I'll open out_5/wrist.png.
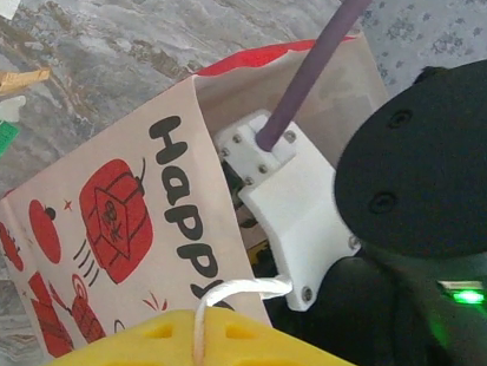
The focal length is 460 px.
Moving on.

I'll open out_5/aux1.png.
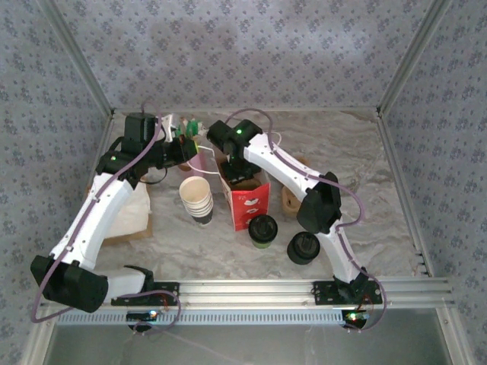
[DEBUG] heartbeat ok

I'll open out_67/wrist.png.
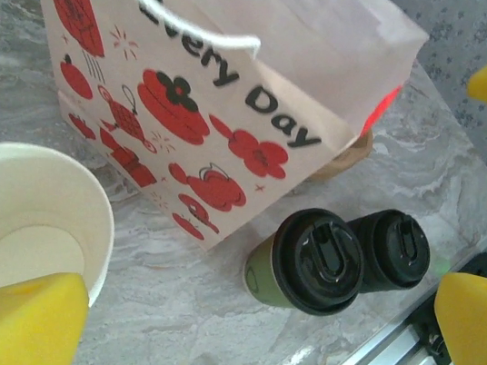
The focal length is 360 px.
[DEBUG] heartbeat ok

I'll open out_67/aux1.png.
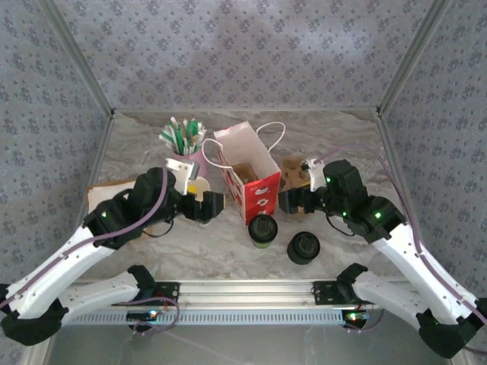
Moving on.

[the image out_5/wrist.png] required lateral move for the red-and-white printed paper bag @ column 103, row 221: left
